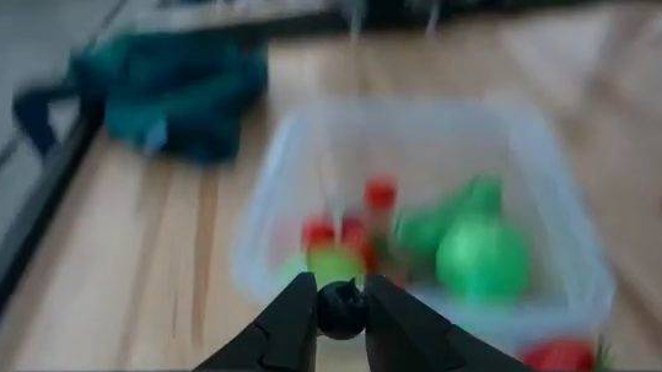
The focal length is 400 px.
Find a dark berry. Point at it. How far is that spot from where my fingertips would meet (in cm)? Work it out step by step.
Where the fingertips would meet: at (347, 294), depth ≈ 11.0 cm
Dark berry: at (340, 308), depth ≈ 9.4 cm
Forward = object depth - fingertip depth = 9.4 - 11.0 = -1.6 cm
Right of the fingertips ≈ -0.3 cm
Down from the fingertips ≈ 0.1 cm
Total distance = sqrt(forward^2 + right^2 + down^2) = sqrt((-1.6)^2 + (-0.3)^2 + 0.1^2) = 1.6 cm
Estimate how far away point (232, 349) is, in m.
0.06
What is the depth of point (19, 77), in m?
2.71
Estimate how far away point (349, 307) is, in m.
0.10
